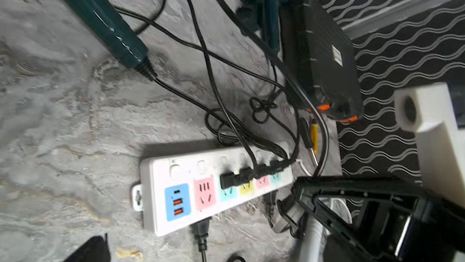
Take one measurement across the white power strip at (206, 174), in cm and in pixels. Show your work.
Real size ≈ 8.0 cm
Edges: (198, 152), (221, 211)
Size in pixels = √((221 - 198)² + (211 - 152)²) = 63 px
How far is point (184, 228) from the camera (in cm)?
29.6
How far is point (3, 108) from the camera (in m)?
0.194
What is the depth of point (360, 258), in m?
0.077
